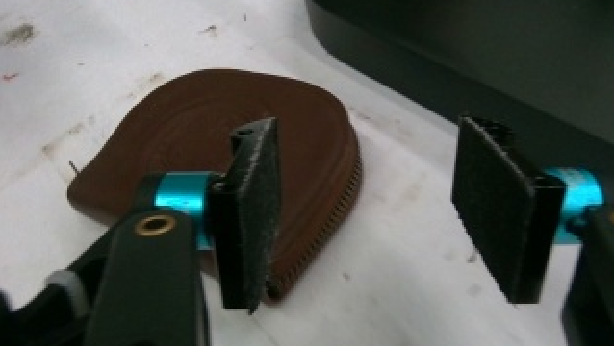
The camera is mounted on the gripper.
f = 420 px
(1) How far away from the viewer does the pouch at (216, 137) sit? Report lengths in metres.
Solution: about 0.169 metres
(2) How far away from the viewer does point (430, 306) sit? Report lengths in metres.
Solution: about 0.138 metres
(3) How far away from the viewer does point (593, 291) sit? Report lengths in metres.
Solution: about 0.070 metres
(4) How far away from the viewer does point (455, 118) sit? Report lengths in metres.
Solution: about 0.180 metres
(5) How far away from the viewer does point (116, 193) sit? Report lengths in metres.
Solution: about 0.165 metres
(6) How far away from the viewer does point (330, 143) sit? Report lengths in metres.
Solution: about 0.155 metres
